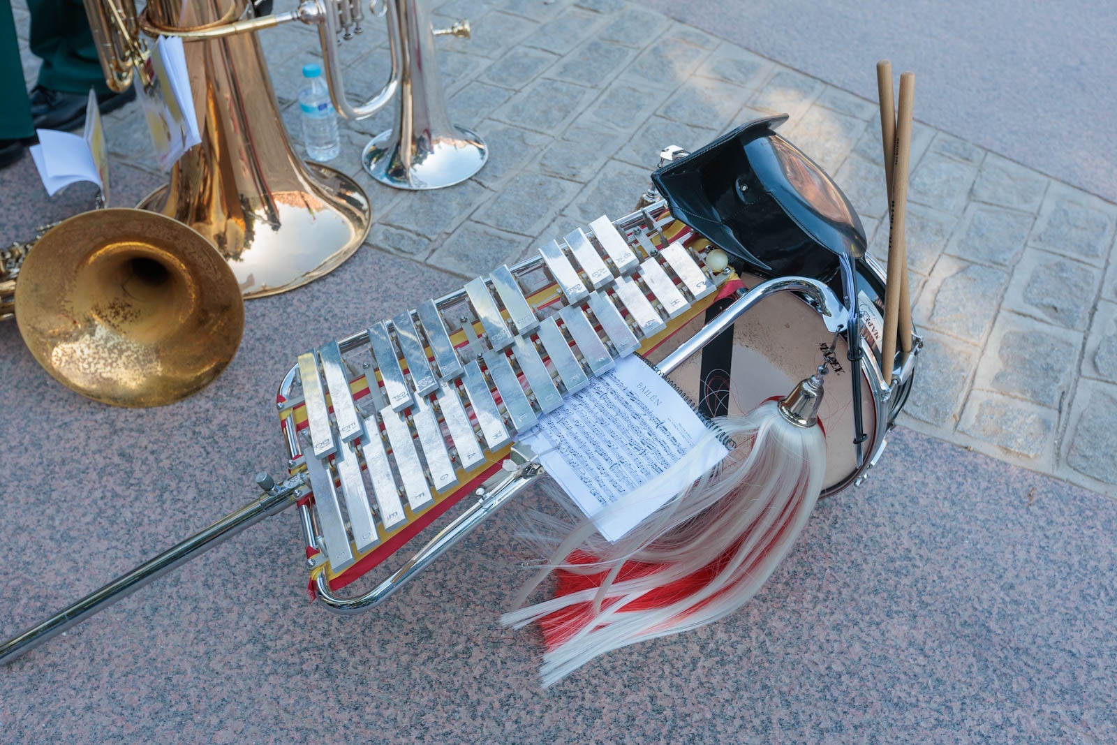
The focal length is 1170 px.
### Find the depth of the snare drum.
5.3 ft.

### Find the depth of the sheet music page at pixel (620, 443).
4.7 ft.

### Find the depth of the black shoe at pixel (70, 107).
8.2 ft.

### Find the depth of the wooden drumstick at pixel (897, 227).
4.8 ft.

